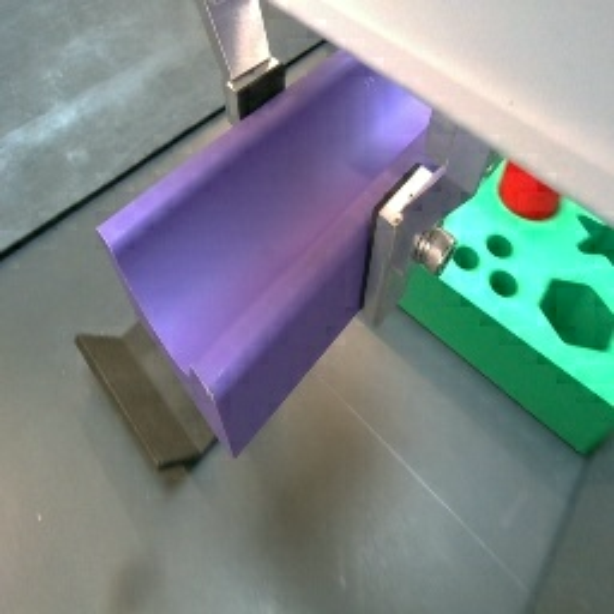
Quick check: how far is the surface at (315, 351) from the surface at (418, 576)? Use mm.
~176 mm
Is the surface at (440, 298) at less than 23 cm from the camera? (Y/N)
N
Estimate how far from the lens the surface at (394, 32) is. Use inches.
~2.9 in
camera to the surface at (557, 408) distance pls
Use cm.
~26.8 cm
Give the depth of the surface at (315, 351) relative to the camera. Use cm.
~13.1 cm
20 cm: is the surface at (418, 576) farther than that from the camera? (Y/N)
Y
